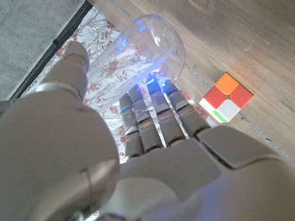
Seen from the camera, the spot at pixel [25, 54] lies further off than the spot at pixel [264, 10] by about 67.1 centimeters.
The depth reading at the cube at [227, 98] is 20.9 centimeters.
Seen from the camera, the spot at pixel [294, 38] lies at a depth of 10.5 centimeters.
